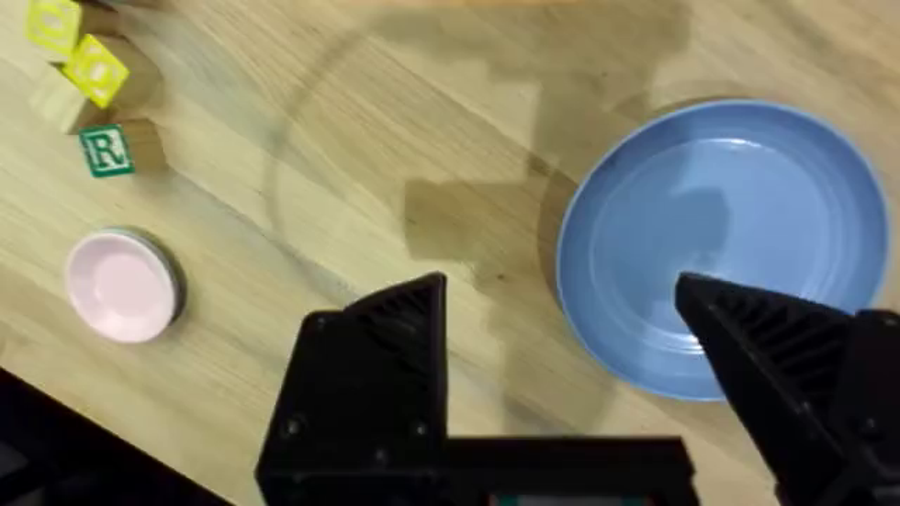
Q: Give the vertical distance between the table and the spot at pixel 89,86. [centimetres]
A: Its height is 3.4 cm.
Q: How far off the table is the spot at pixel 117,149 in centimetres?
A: It's 3.3 cm up.
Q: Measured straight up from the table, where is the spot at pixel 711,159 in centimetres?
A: It's 0.0 cm up.
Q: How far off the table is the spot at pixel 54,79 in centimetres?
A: It's 3.5 cm up.
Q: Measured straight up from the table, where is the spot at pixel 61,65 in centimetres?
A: Its height is 3.1 cm.
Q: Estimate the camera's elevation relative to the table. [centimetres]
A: It's 31.7 cm up.
